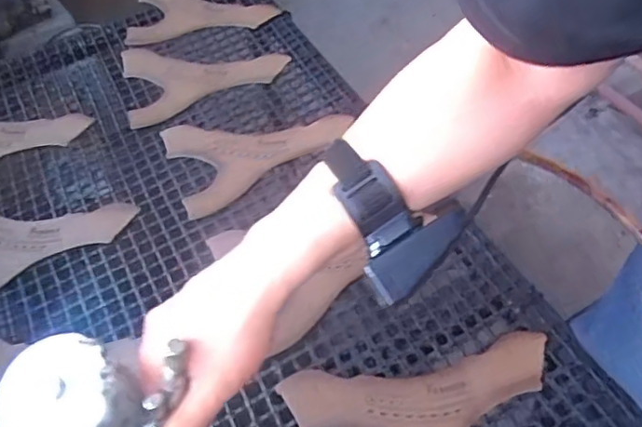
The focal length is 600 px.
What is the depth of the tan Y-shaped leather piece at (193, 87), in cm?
84.0
